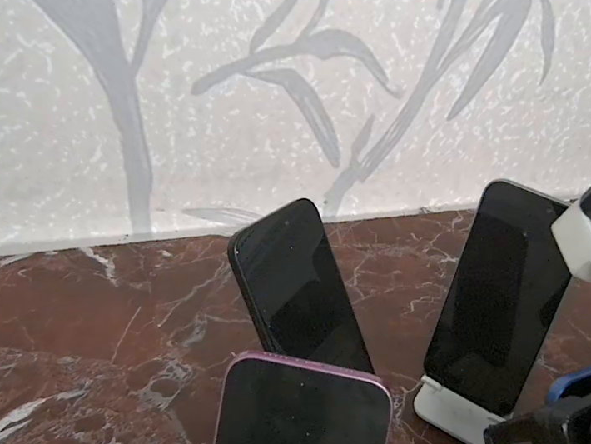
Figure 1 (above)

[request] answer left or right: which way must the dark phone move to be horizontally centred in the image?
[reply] left
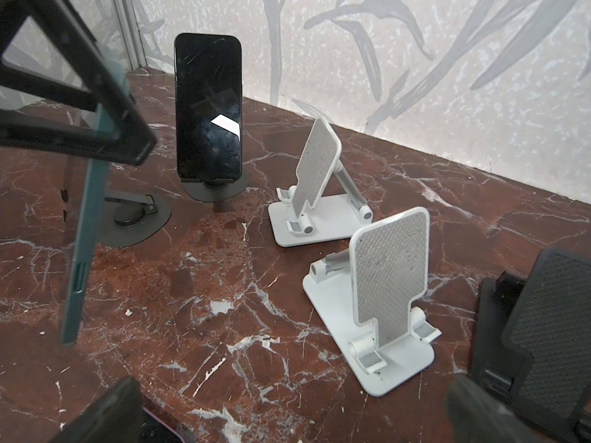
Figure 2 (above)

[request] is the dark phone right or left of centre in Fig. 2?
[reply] left
